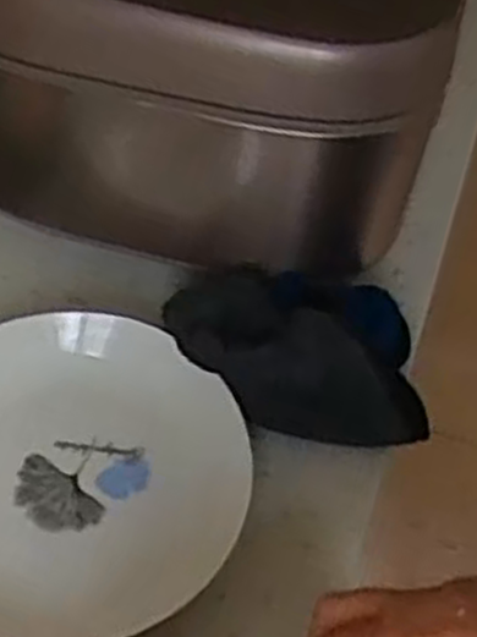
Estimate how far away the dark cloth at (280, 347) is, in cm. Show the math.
Edge pixels: (208, 273), (376, 448)
Real span ≈ 14.3 cm
Span in pixels = √((376 - 208)² + (448 - 273)²) = 243 px
Focal length ≈ 970 px
Distance = focal length · real span / span in pixels = 970 · 14.3 / 243 = 57.1 cm
